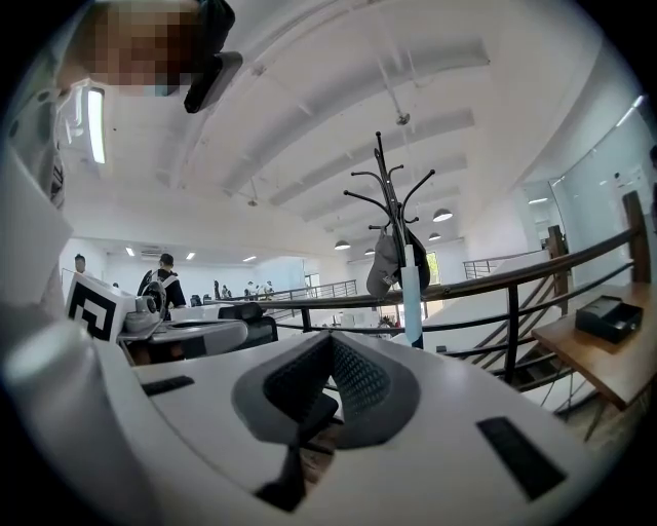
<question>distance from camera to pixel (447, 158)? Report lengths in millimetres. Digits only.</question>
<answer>2970</answer>
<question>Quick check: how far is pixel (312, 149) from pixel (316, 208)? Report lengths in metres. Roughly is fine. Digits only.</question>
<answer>2.32</answer>
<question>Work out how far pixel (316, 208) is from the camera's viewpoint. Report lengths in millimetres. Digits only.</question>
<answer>5095</answer>
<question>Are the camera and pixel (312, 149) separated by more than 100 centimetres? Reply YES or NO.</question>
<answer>YES</answer>
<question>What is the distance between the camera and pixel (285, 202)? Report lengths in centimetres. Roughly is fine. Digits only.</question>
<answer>450</answer>
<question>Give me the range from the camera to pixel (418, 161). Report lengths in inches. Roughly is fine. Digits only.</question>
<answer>126</answer>
